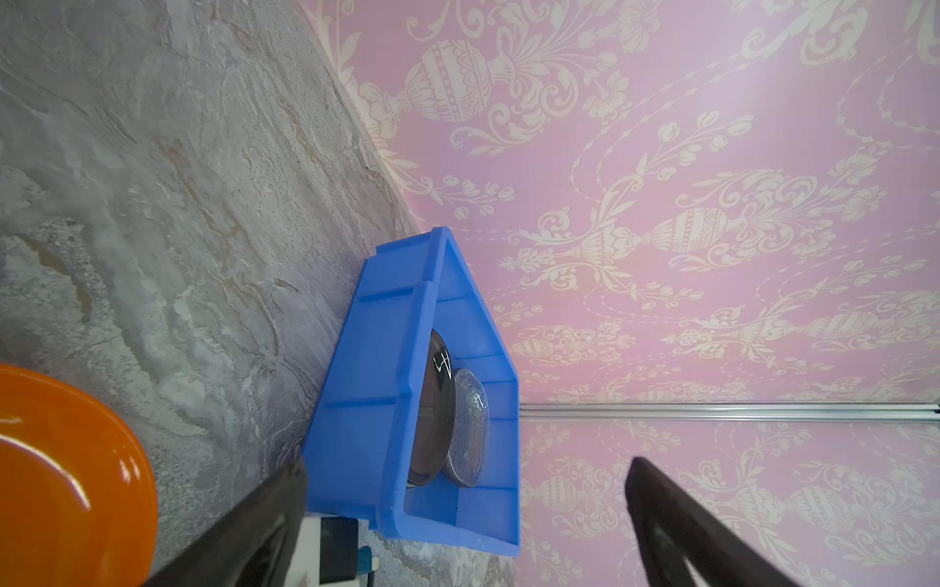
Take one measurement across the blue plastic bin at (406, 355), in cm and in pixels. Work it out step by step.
Actual span ≈ 23.6 cm
Edge pixels: (408, 237), (411, 540)
Apparent span = sqrt((411 - 408)^2 + (540 - 237)^2) = 303 px
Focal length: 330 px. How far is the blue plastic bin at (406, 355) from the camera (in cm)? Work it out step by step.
Distance = focal length * actual span / apparent span = 330 * 23.6 / 303 = 25.7 cm
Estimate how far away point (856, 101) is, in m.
0.349
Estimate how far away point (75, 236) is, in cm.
15.0
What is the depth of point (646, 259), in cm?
53.8
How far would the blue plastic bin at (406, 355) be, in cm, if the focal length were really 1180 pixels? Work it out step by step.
Distance = focal length * actual span / apparent span = 1180 * 23.6 / 303 = 91.9 cm
